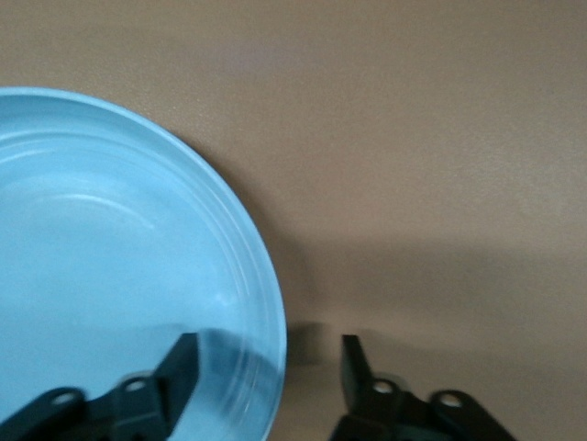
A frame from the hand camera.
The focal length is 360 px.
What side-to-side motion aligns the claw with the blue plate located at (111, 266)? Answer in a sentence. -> The lateral move that lines the hand up with the blue plate located at (111, 266) is 7.0 cm to the left.
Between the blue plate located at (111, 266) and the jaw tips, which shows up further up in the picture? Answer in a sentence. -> The blue plate located at (111, 266) is further up in the picture.
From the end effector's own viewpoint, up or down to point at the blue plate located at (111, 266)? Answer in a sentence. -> In the wrist camera image, pointing straight at the blue plate located at (111, 266) requires the gripper to move up.
